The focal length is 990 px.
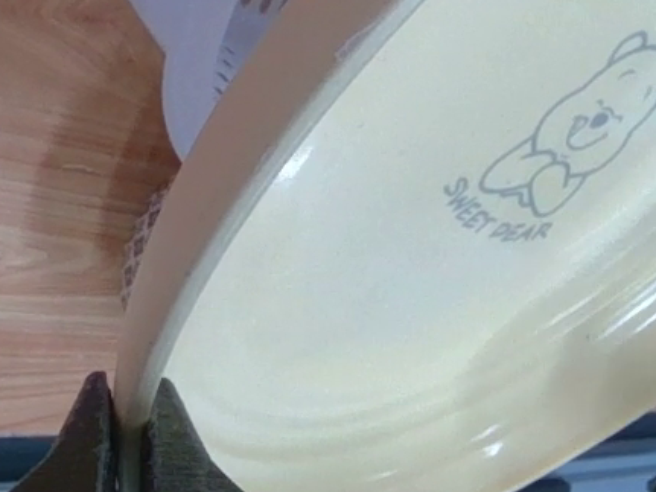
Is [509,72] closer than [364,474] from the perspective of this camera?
Yes

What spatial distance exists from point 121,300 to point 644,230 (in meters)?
0.229

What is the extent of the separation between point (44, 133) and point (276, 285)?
0.689 ft

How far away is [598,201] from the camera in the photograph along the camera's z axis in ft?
0.680

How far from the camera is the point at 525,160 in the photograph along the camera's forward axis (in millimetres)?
178

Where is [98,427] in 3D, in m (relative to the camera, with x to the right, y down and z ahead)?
(-0.027, 0.021, 0.114)

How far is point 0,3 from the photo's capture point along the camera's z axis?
0.308 meters

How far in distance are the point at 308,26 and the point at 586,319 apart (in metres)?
0.153

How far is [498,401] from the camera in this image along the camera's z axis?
9.17 inches

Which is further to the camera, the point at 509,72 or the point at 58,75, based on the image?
the point at 58,75

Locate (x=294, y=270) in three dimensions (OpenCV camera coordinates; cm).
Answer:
(-0.6, 0.4, 15.8)

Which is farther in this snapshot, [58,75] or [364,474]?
[58,75]

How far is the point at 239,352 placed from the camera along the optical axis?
0.162m

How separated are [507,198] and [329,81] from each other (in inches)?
3.77

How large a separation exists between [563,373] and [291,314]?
95 millimetres

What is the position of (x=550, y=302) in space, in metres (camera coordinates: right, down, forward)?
(0.046, 0.012, 0.225)

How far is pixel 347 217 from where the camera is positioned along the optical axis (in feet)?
0.514

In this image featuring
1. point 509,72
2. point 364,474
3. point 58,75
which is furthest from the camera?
point 58,75

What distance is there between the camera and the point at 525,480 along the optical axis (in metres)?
0.243

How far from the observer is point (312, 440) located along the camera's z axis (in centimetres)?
19.7

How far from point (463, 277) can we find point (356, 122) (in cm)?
6.5

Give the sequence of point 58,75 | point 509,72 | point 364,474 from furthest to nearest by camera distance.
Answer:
point 58,75, point 364,474, point 509,72

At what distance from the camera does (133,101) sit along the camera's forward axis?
0.360 metres
